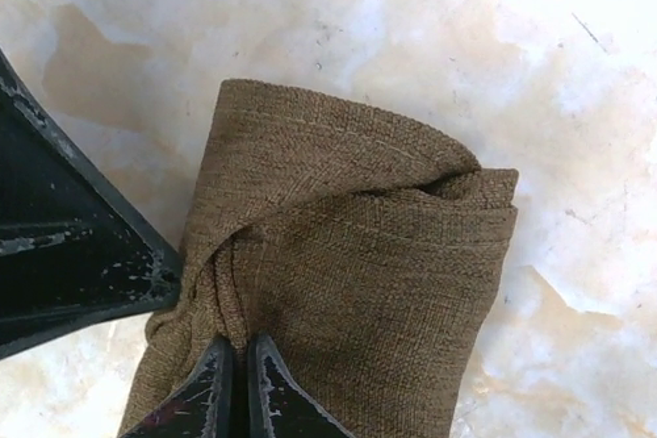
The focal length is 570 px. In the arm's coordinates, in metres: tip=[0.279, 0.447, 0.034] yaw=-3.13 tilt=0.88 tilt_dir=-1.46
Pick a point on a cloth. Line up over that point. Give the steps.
Cloth: pixel (350, 225)
Where the gripper would land: (250, 340)
Error right in the picture ≈ 0.027 m
Error up in the picture ≈ 0.031 m
Picture right, in the arm's axes = (cos(yaw), sin(yaw)) = (cos(-3.13), sin(-3.13)) = (-1.000, -0.012)
Picture up, in the arm's axes = (-sin(yaw), cos(yaw)) = (0.012, -1.000)
Move = error right · picture right + error up · picture up = 0.027 · (-1.000, -0.012) + 0.031 · (0.012, -1.000) = (-0.027, -0.031) m
Goal = tip + move = (0.279, 0.447) + (-0.027, -0.031) = (0.252, 0.416) m
Distance to move = √((-0.027)² + (-0.031)²) = 0.041 m
Lined up to begin with (within 0.02 m)? 0.041 ≥ 0.02, so no
